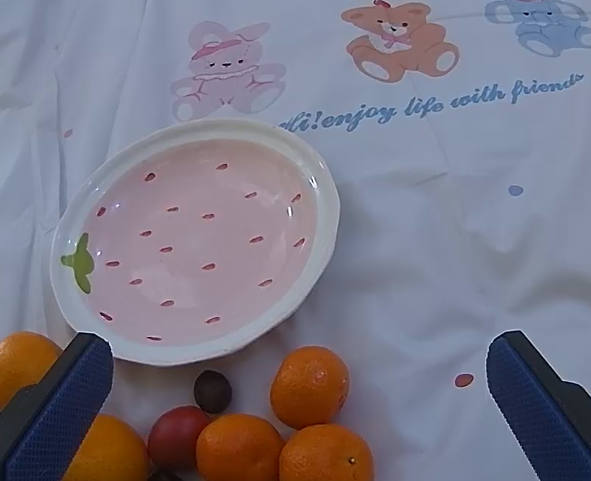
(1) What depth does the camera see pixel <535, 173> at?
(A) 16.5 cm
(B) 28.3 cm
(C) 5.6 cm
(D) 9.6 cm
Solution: B
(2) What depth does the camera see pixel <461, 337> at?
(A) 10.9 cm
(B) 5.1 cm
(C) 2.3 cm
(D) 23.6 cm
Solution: D
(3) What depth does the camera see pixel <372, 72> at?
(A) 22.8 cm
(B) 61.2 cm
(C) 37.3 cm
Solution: C
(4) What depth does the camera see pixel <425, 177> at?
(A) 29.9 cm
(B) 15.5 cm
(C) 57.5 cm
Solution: A
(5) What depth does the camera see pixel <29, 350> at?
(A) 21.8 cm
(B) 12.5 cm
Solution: A
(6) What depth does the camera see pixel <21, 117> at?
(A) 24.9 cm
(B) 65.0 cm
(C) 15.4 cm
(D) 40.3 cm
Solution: D
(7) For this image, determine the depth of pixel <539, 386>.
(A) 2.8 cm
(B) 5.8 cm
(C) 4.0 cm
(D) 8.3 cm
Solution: D
